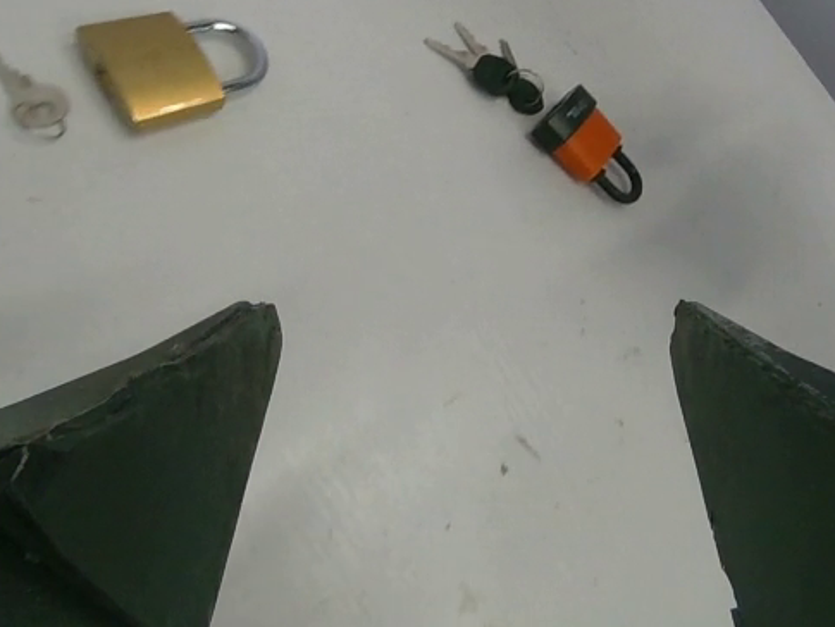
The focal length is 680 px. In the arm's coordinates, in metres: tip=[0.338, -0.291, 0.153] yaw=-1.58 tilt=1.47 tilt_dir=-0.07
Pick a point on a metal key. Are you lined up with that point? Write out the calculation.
Metal key: at (40, 104)
Going straight down, the gripper lands at: (294, 455)
Error right in the picture ≈ -0.119 m
Error up in the picture ≈ 0.114 m
Picture right, in the arm's axes = (cos(yaw), sin(yaw)) = (cos(-1.58), sin(-1.58)) = (-0.009, -1.000)
Picture up, in the arm's axes = (-sin(yaw), cos(yaw)) = (1.000, -0.009)
Move = error right * picture right + error up * picture up = -0.119 * (-0.009, -1.000) + 0.114 * (1.000, -0.009) = (0.115, 0.118) m
New position = tip + move = (0.338, -0.291) + (0.115, 0.118) = (0.453, -0.173) m
Length of the move = sqrt(0.115^2 + 0.118^2) = 0.165 m
Lined up (within 0.02 m)? 0.165 >= 0.02, so no
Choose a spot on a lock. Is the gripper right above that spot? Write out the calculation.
Lock: at (147, 61)
Going straight down, the gripper lands at: (294, 455)
Error right in the picture ≈ -0.089 m
Error up in the picture ≈ 0.137 m
Picture right, in the arm's axes = (cos(yaw), sin(yaw)) = (cos(-1.58), sin(-1.58)) = (-0.009, -1.000)
Picture up, in the arm's axes = (-sin(yaw), cos(yaw)) = (1.000, -0.009)
Move = error right * picture right + error up * picture up = -0.089 * (-0.009, -1.000) + 0.137 * (1.000, -0.009) = (0.138, 0.088) m
New position = tip + move = (0.338, -0.291) + (0.138, 0.088) = (0.476, -0.203) m
Length of the move = sqrt(0.138^2 + 0.088^2) = 0.164 m
Lined up (within 0.02 m)? 0.164 >= 0.02, so no
